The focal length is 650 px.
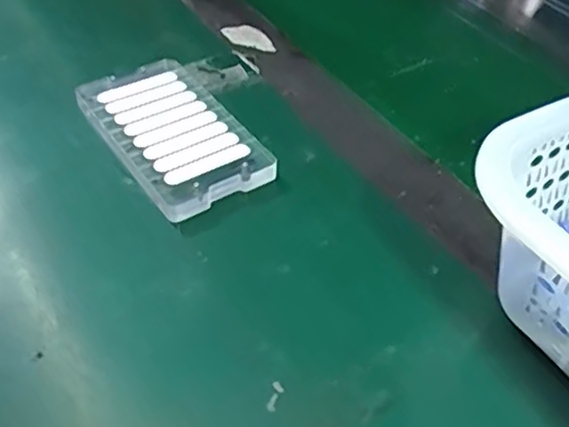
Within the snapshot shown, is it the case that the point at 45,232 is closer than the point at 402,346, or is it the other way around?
the point at 402,346

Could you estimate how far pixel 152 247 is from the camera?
1.096ft

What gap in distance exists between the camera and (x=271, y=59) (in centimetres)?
46.8

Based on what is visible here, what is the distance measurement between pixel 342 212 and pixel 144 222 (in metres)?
0.106

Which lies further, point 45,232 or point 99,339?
point 45,232

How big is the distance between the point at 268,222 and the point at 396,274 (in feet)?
0.240

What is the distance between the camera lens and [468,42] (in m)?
0.491

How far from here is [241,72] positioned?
45.1cm

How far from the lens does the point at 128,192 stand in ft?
1.195

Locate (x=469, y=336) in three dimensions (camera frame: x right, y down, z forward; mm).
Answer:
(86, 57, 301)

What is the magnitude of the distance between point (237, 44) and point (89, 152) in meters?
0.157

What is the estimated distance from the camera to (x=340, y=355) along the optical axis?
0.960 feet

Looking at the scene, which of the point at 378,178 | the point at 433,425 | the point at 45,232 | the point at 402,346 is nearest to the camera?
the point at 433,425

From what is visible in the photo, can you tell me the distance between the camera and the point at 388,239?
345 millimetres

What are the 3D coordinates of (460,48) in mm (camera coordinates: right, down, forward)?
(134, -125, 488)

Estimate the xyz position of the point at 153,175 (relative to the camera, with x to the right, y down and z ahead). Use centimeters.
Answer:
(-7.2, -2.1, 35.9)

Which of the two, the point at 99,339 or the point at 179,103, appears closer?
the point at 99,339

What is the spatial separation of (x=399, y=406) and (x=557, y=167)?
0.133 metres

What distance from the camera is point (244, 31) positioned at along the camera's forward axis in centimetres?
48.7

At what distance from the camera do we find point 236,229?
34.7 cm

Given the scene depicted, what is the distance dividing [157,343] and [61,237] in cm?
8.2

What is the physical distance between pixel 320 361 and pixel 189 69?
24.2cm

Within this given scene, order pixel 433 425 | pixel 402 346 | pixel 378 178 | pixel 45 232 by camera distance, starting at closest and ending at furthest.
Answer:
1. pixel 433 425
2. pixel 402 346
3. pixel 45 232
4. pixel 378 178
